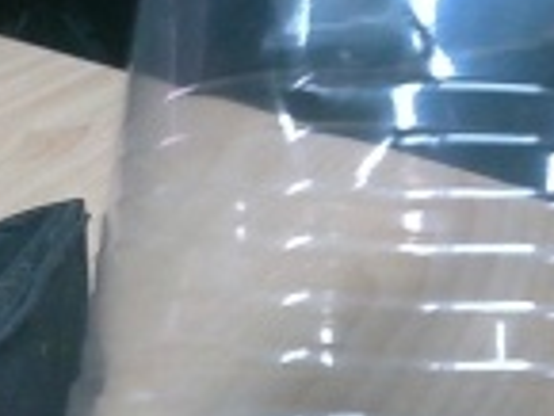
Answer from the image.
The spot at column 78, row 5 — depth (meters)? Just the number.
Answer:
1.365
The spot at column 36, row 143 — depth (meters)? Just the number.
Answer:
0.381
The spot at column 24, row 55 — depth (meters)? Just the number.
Answer:
0.468
The spot at column 63, row 295 — depth (meters)? Just the number.
Answer:
0.089
The spot at column 55, row 97 — depth (meters)? Just the number.
Answer:
0.424
